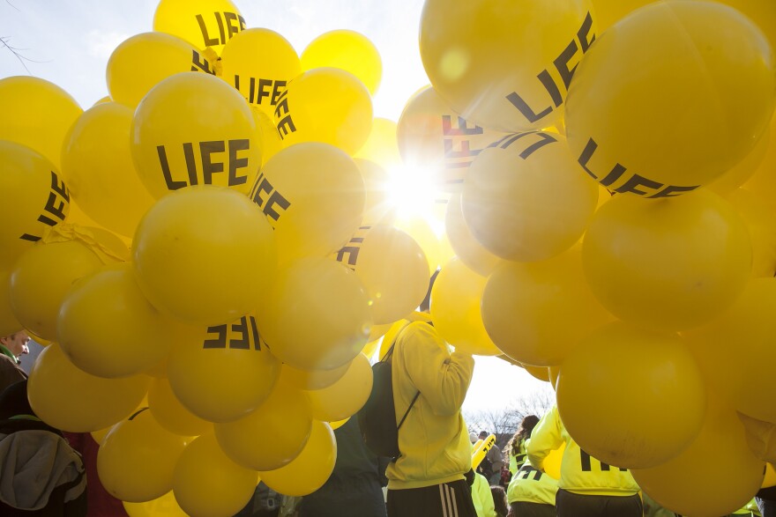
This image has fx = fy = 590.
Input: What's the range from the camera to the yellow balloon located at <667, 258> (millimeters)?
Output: Approx. 1069 mm
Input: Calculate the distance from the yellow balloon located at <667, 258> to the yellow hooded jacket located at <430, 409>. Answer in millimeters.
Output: Approx. 1241 mm
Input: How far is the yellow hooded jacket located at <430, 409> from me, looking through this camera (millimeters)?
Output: Approx. 2127 mm
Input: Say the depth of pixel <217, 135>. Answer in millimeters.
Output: Approx. 1211 mm
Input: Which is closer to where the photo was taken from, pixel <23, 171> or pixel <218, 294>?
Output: Pixel <218, 294>
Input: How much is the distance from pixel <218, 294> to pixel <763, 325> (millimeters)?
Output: Approx. 1025 mm
